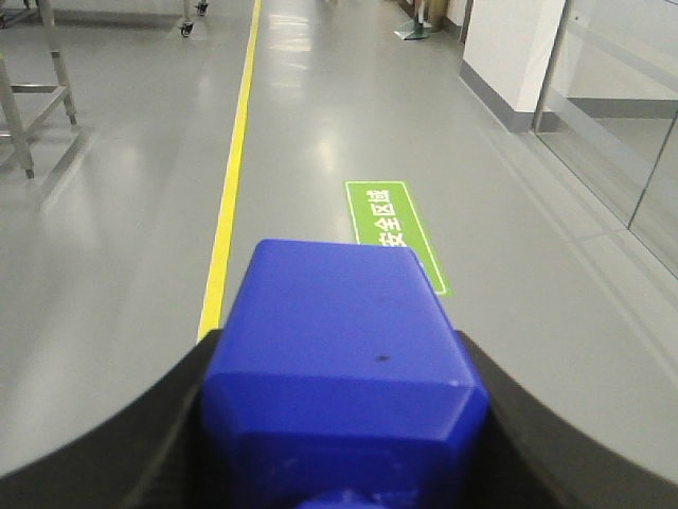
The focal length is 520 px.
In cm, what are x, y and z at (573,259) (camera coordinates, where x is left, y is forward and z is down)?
(-84.6, 189.7, 8.2)

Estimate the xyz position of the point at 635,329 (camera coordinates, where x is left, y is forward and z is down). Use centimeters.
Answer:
(-90.4, 161.1, 28.3)

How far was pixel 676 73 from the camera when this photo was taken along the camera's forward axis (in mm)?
1848

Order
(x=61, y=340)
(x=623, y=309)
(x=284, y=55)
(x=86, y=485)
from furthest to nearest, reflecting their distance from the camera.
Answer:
(x=284, y=55)
(x=623, y=309)
(x=61, y=340)
(x=86, y=485)

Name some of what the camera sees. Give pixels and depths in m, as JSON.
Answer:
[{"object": "bright blue plastic block", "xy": [334, 319], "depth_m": 0.106}]

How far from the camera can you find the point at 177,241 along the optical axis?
1850 millimetres

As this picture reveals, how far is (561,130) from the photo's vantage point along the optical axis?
256.1 cm

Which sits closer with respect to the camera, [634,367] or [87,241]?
[634,367]

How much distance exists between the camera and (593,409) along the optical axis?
134.9 centimetres

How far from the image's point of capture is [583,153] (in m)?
2.387

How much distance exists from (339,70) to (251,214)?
187.6cm

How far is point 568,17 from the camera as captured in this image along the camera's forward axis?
8.223ft

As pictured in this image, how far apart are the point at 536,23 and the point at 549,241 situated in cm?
120.9

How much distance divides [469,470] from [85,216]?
2088 millimetres

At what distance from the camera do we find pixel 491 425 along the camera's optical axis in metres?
0.085

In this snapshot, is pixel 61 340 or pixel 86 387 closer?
pixel 86 387

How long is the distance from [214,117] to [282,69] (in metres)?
0.918

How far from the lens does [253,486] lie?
0.083m
